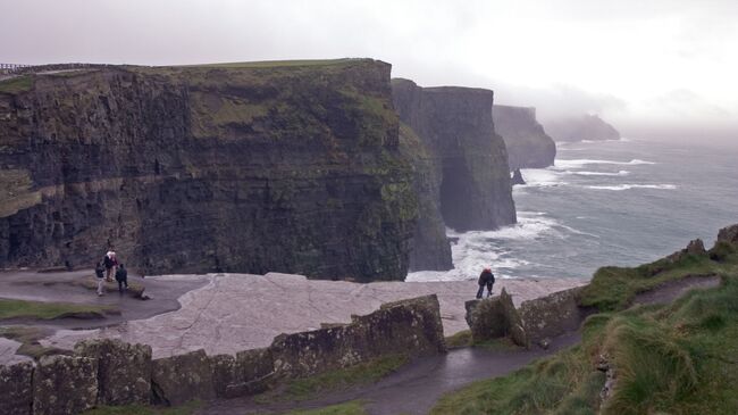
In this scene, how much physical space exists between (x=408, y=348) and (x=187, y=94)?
3466cm

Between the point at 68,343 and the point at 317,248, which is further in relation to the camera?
the point at 317,248

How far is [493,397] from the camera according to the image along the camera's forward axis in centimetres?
1017

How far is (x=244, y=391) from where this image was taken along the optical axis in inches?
489

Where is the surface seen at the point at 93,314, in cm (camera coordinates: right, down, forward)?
(-821, 318, 1902)

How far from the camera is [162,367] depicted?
39.2 feet

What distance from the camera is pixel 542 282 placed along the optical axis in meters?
24.8

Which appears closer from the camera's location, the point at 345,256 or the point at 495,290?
the point at 495,290

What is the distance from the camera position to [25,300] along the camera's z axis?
20328 mm

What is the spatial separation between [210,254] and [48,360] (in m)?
35.0

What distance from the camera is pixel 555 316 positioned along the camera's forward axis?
47.9 ft

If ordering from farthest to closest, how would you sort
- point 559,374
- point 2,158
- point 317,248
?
point 317,248 > point 2,158 > point 559,374

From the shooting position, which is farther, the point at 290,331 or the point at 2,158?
the point at 2,158

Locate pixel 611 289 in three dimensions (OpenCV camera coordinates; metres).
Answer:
(5.71, 1.93, 15.03)

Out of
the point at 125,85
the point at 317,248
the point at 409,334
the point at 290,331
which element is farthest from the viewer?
the point at 317,248

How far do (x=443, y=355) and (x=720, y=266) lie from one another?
22.1 feet

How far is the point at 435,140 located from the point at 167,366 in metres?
67.4

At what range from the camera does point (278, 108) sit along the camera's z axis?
47.9 meters

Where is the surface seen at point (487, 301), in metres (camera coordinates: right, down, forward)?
(2.76, 2.19, 14.81)

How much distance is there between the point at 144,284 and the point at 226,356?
43.7 feet

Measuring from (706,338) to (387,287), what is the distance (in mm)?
16972

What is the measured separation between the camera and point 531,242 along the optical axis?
71125mm

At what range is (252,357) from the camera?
1266 centimetres
